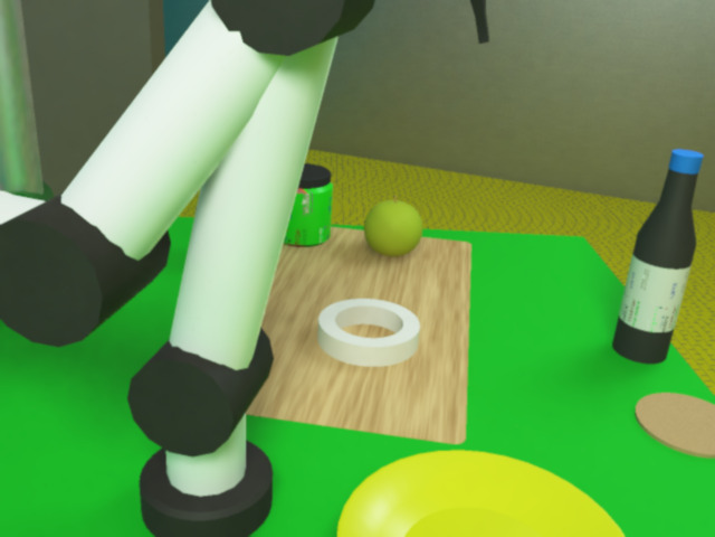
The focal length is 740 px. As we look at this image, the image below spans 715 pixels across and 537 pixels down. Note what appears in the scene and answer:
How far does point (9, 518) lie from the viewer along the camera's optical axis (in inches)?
21.79

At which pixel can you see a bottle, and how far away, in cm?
[659,266], 77.9 cm

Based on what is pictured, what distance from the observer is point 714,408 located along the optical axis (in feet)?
2.432

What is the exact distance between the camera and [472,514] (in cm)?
58.2

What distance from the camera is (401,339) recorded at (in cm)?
79.0

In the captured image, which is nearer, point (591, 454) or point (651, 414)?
point (591, 454)

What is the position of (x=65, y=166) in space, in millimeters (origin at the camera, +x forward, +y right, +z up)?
(2703, -1063, 372)

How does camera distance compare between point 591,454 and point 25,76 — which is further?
point 25,76

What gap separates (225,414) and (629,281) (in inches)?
20.12

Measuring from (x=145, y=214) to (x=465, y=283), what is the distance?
0.634m

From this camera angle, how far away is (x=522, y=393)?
2.472 ft

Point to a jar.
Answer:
(311, 208)

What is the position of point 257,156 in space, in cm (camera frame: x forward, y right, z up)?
(42.7, -5.8, 6.5)

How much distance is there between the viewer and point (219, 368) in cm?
48.9

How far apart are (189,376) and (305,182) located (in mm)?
578

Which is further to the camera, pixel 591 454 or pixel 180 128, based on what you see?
pixel 591 454

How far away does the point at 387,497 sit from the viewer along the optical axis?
0.577 m

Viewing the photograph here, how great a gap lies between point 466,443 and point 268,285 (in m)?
0.284

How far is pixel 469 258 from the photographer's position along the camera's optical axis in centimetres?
106.8
